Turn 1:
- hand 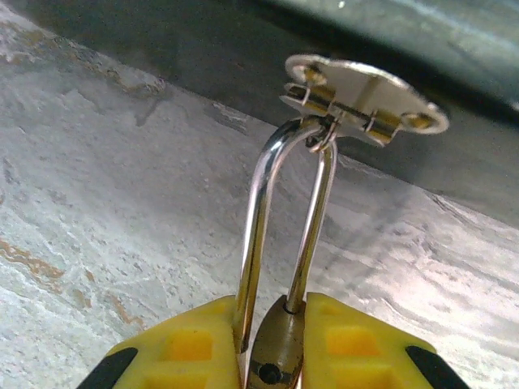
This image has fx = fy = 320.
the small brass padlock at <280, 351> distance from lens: 3 in
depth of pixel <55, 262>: 5 in
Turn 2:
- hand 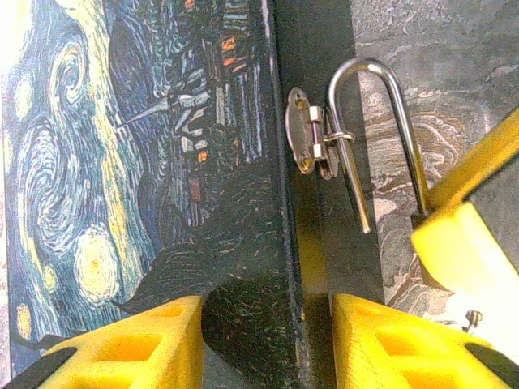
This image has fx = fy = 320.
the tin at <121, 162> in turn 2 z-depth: 4 in
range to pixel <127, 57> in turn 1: 4 in
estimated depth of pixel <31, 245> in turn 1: 5 in
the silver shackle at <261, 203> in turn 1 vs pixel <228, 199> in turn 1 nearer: the silver shackle at <261, 203> in turn 1
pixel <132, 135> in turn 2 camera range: 4 in
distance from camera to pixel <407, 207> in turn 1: 5 in
